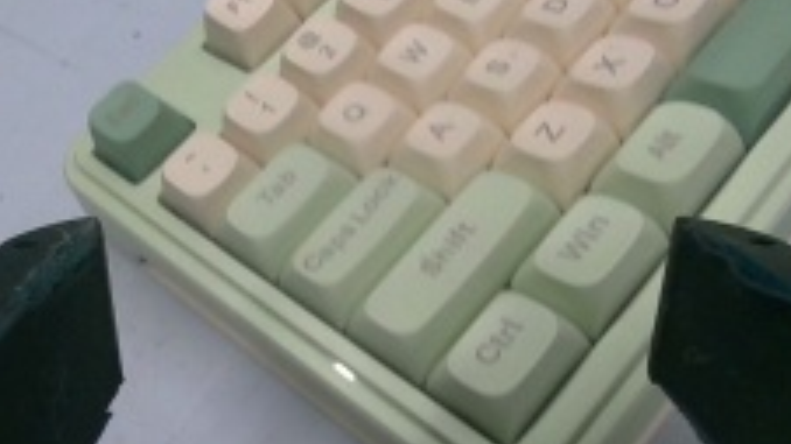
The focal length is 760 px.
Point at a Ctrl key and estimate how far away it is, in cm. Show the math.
Pixel: (519, 351)
Edge pixels: (466, 416), (549, 312)
Apparent span = √((549 - 466)² + (416 - 312)²) = 133 px
Real span ≈ 2.1 cm
Distance from the camera = focal length × real span / apparent span = 760 × 2.1 / 133 = 12.0 cm
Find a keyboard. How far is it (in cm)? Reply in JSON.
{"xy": [491, 78], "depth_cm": 15.0}
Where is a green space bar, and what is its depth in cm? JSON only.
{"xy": [750, 68], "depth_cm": 13.4}
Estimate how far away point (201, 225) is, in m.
0.16
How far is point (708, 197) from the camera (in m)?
0.13
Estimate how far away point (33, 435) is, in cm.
8.2
